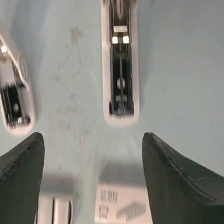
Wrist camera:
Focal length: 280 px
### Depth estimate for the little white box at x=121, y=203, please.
22.3 cm

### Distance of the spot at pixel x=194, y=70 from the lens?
24.0 cm

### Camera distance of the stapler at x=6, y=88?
22.1 cm

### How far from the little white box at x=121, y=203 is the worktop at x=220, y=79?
13.0 cm

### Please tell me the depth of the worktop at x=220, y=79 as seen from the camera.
24.0 cm

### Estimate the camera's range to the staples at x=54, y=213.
22.7 cm

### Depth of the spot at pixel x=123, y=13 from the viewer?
20.3 cm

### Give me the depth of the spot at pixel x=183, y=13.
23.9 cm

